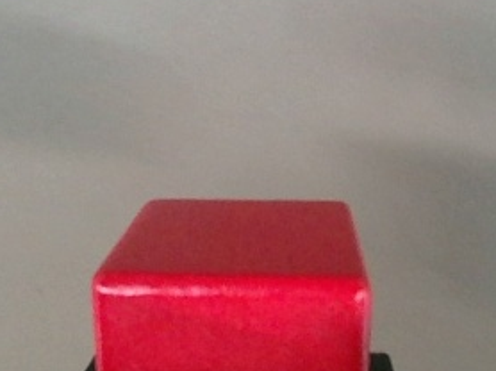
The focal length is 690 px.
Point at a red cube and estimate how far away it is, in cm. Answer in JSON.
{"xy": [232, 304], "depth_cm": 11.9}
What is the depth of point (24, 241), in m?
0.353
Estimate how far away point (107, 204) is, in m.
0.342
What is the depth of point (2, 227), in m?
0.352
